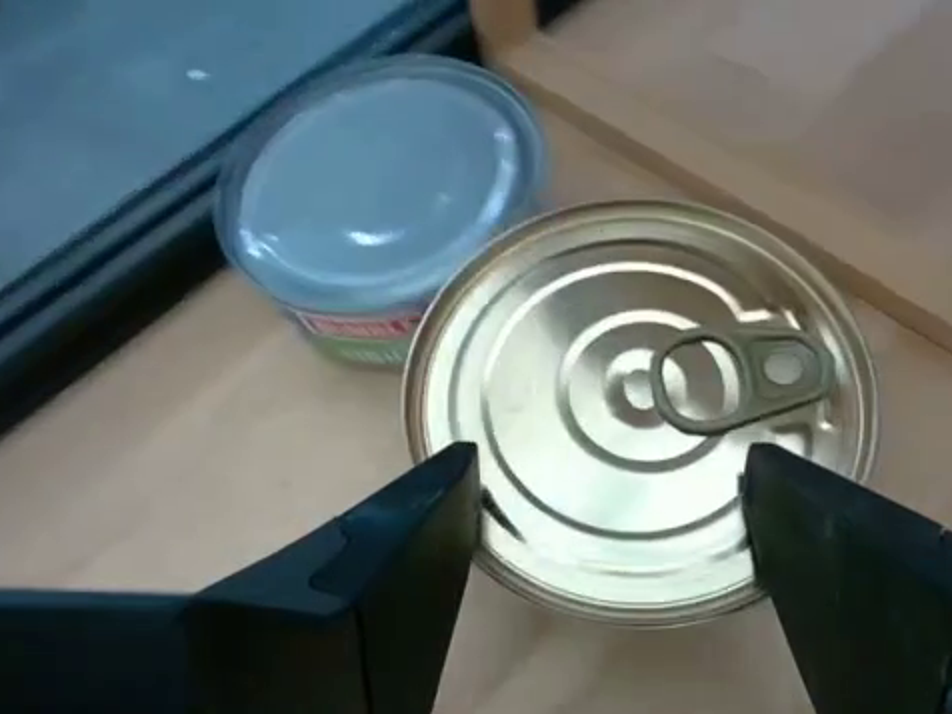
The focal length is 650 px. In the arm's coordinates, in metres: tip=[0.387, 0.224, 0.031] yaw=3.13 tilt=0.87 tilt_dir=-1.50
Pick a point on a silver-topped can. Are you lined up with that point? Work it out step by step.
Silver-topped can: pixel (387, 191)
Where the gripper would land if lowered straight down: (601, 479)
Gap right in the image ≈ -0.049 m
Gap up in the image ≈ 0.079 m
Image right, in the arm's axes = (cos(yaw), sin(yaw)) = (cos(3.13), sin(3.13)) = (-1.000, 0.012)
Image up, in the arm's axes = (-sin(yaw), cos(yaw)) = (-0.012, -1.000)
Move = gap right · image right + gap up · image up = -0.049 · (-1.000, 0.012) + 0.079 · (-0.012, -1.000) = (0.048, -0.080) m
Target = tip + move = (0.387, 0.224) + (0.048, -0.080) = (0.435, 0.144) m
Distance to move = √(0.048² + (-0.080)²) = 0.093 m
Lined up (within 0.02 m)? 0.093 ≥ 0.02, so no
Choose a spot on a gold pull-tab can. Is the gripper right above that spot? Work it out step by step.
Gold pull-tab can: pixel (641, 421)
Where the gripper would land if lowered straight down: (601, 479)
Gap right in the image ≈ 0.007 m
Gap up in the image ≈ 0.010 m
Image right, in the arm's axes = (cos(yaw), sin(yaw)) = (cos(3.13), sin(3.13)) = (-1.000, 0.012)
Image up, in the arm's axes = (-sin(yaw), cos(yaw)) = (-0.012, -1.000)
Move = gap right · image right + gap up · image up = 0.007 · (-1.000, 0.012) + 0.010 · (-0.012, -1.000) = (-0.007, -0.010) m
Target = tip + move = (0.387, 0.224) + (-0.007, -0.010) = (0.380, 0.214) m
Distance to move = √((-0.007)² + (-0.010)²) = 0.012 m
Lined up (within 0.02 m)? 0.012 < 0.02, so yes
